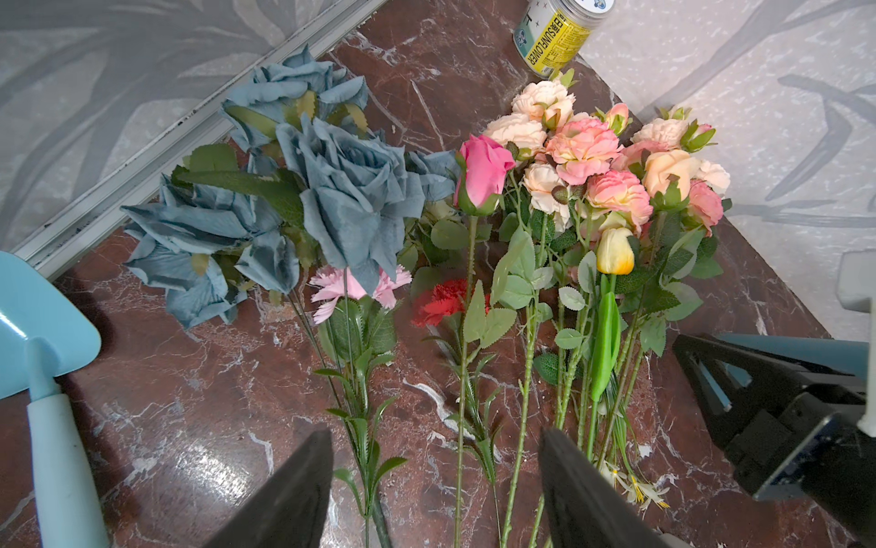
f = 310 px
Which of the two, the yellow bud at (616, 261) or the jar, is closer to the gripper's fingertips right now?

the yellow bud

Taking the jar as the starting point, is the pink rosebud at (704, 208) up or down in the frame?

down

Which horizontal direction, as seen in the wrist camera image, should the pink rosebud be moved so it's aligned with the gripper?

left

Advancing 0.4 m: do the gripper fingertips stop short of the pink rosebud? True or false?

false

